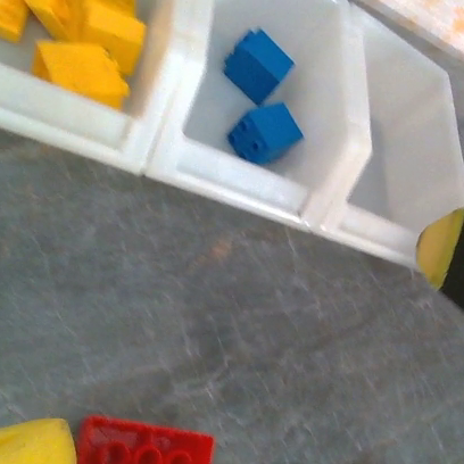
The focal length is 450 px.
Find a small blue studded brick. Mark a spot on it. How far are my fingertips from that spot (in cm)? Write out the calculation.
Where the fingertips would meet: pixel (288, 439), depth ≈ 9.4 cm
Small blue studded brick: pixel (257, 65), depth ≈ 33.5 cm
Forward = object depth - fingertip depth = 33.5 - 9.4 = 24.1 cm
Right of the fingertips ≈ -2.1 cm
Down from the fingertips ≈ -19.2 cm
Distance = √(forward² + right² + down²) = √(24.1² + (-2.1)² + (-19.2)²) = 30.9 cm
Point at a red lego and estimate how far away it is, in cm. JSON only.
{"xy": [125, 457], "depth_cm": 20.9}
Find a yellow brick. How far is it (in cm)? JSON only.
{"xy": [1, 17], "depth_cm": 25.0}
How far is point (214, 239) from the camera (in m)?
0.301
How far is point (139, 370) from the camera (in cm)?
24.6
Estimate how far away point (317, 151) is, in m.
0.316
